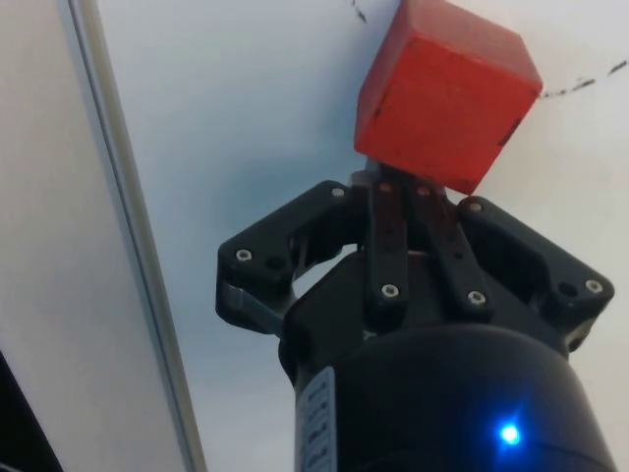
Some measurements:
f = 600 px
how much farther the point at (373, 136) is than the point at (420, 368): 3.4 inches
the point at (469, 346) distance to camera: 4.7 inches
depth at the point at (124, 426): 17.9 inches
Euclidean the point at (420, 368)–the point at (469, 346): 0.5 inches
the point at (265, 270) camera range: 6.2 inches
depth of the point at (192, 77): 10.5 inches
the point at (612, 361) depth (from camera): 14.3 inches
